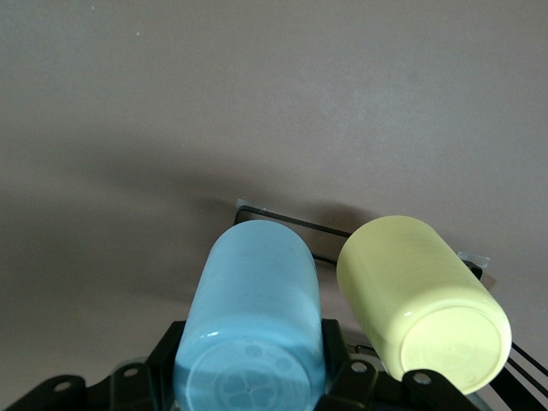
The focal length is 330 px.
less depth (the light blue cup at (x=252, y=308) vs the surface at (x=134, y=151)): the light blue cup at (x=252, y=308)
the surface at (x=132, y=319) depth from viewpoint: 316 mm
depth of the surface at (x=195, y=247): 302 mm
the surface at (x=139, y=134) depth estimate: 281 mm
